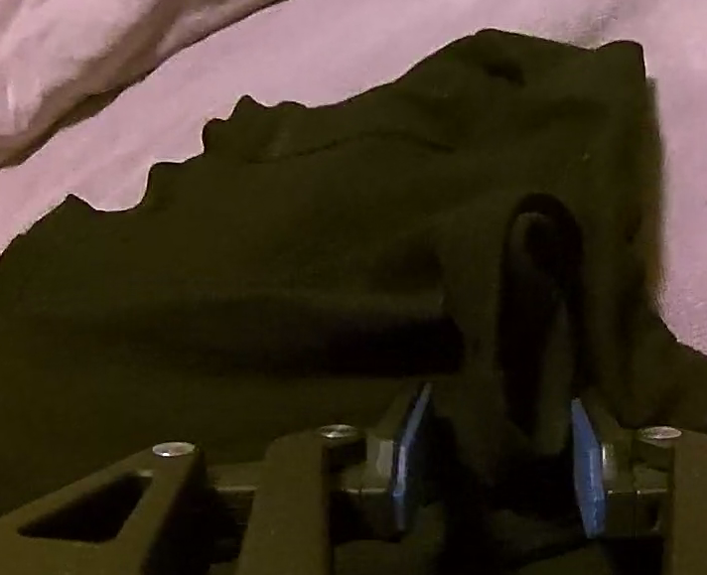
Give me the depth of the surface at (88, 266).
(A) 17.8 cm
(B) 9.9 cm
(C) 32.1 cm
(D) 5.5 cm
(C)
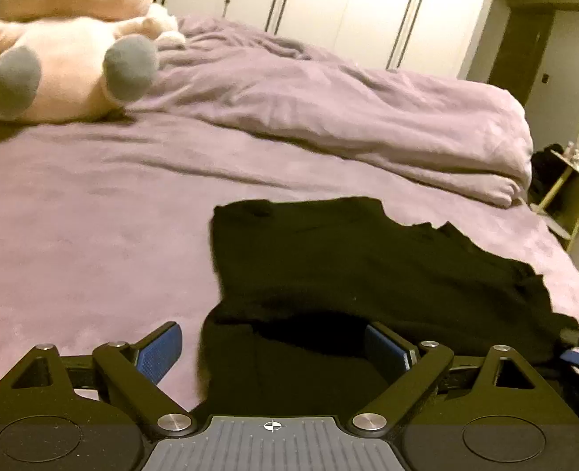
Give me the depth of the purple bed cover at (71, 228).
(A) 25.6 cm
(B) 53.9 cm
(A)
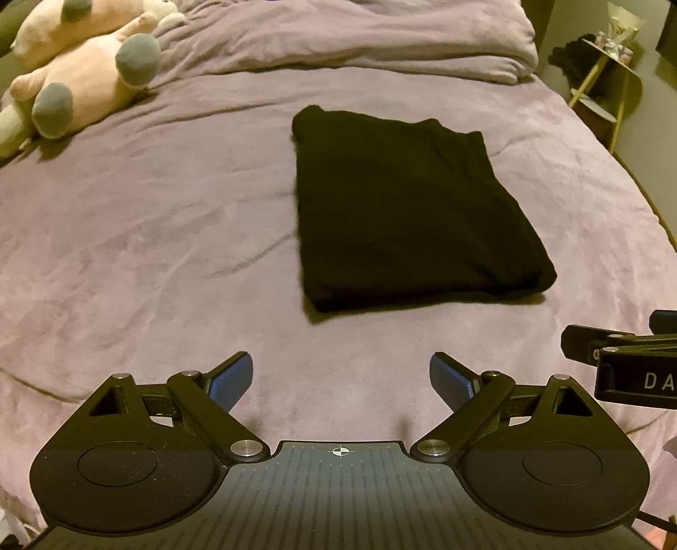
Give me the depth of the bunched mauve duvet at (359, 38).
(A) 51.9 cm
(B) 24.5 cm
(A)
